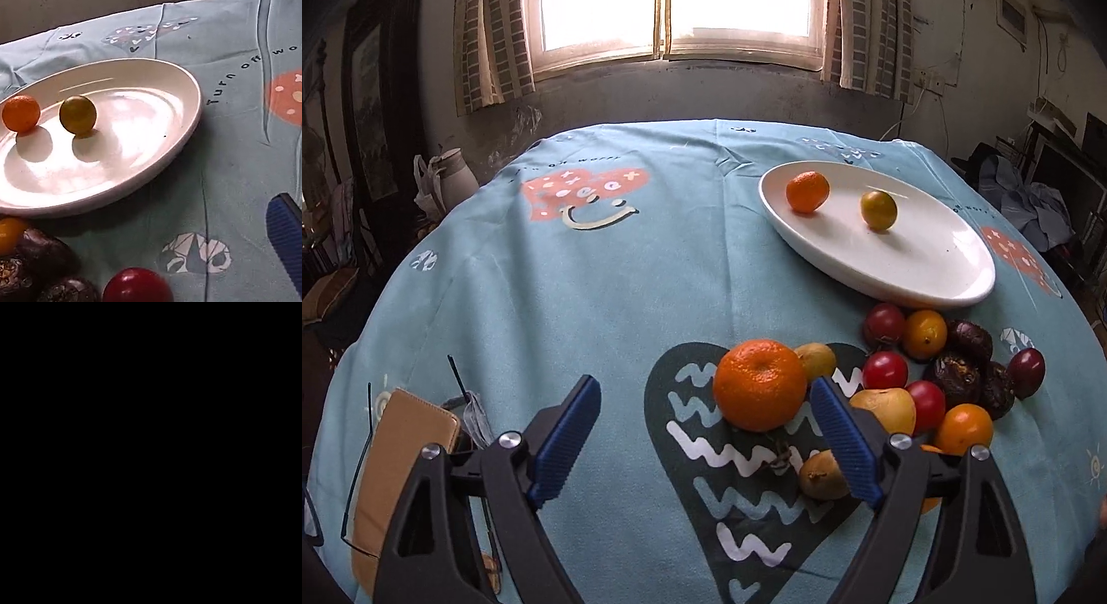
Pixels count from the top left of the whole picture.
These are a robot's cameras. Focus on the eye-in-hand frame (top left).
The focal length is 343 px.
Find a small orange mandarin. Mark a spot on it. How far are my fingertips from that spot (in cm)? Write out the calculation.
Where the fingertips would meet: at (134, 196), depth: about 12.9 cm
Small orange mandarin: at (20, 114), depth: about 35.8 cm
Ahead = object depth - fingertip depth = 35.8 - 12.9 = 22.9 cm
Right of the fingertips: about -12.1 cm
Down from the fingertips: about -2.4 cm
Straight-line distance = sqrt(ahead^2 + right^2 + down^2) = sqrt(22.9^2 + (-12.1)^2 + (-2.4)^2) = 26.0 cm
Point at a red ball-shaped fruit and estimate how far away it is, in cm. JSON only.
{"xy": [139, 301], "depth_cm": 15.5}
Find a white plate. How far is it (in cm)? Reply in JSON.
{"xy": [169, 129], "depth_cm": 31.5}
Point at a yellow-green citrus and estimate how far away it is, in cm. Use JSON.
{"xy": [78, 115], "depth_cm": 33.8}
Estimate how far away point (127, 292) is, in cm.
15.8
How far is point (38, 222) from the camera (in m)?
0.260
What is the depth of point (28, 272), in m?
0.196
